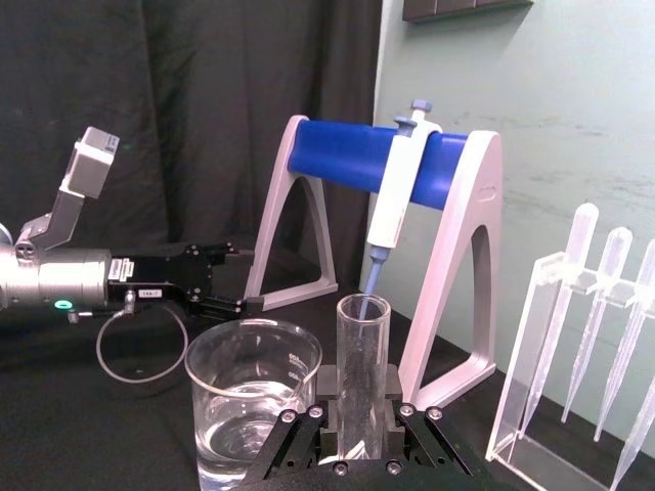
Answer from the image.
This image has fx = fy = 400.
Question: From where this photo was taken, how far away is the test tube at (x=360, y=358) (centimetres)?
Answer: 12.9

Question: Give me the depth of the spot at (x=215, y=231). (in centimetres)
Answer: 91.2

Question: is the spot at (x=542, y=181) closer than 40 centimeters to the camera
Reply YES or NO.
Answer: NO

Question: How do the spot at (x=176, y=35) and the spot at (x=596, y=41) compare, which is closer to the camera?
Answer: spot at (x=596, y=41)

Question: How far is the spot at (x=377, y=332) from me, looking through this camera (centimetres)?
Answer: 12.7

